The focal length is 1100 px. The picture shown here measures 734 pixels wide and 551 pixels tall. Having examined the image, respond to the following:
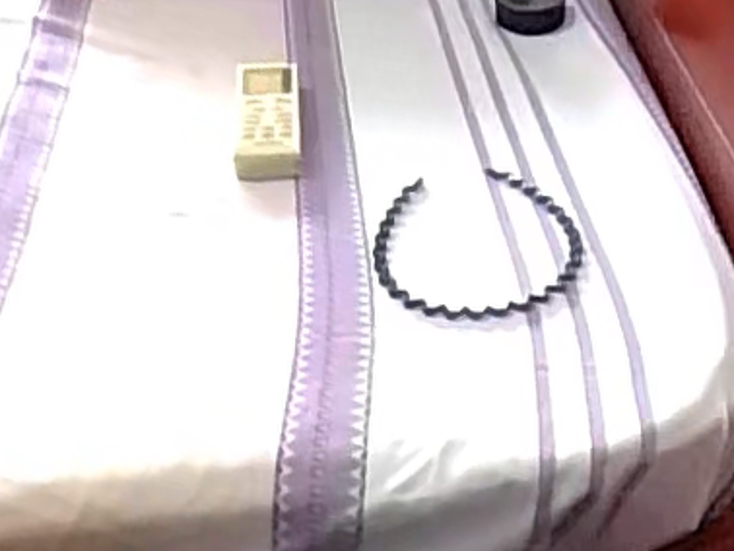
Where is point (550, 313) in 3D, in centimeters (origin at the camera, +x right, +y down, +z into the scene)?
(10.1, 2.1, 59.8)

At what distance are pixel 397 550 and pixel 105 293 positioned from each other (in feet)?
1.019

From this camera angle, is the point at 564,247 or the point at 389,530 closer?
the point at 389,530

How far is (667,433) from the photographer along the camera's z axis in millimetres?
519

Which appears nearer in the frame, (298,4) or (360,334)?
(360,334)

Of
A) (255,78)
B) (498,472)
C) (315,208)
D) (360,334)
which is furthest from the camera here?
(255,78)

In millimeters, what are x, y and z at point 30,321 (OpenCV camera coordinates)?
(-227, 30, 769)

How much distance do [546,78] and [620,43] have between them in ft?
0.262

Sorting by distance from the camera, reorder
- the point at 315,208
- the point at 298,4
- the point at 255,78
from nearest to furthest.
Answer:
the point at 315,208
the point at 255,78
the point at 298,4

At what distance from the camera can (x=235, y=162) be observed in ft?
2.370

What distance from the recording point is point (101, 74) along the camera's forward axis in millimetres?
863

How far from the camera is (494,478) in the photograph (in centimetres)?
51.5

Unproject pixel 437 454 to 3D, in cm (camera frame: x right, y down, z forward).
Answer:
(3.4, 8.6, 52.6)

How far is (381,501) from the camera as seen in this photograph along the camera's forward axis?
1.701ft

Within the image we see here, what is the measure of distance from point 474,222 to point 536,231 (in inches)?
1.96

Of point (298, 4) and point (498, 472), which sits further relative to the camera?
point (298, 4)

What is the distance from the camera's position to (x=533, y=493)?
513 mm

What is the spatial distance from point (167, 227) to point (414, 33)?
12.28 inches

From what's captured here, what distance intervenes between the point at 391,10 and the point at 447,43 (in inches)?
3.72

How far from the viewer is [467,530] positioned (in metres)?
0.524

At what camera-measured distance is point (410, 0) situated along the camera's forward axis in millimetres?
929

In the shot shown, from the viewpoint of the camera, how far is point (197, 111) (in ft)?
2.577

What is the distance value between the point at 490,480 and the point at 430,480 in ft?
0.094
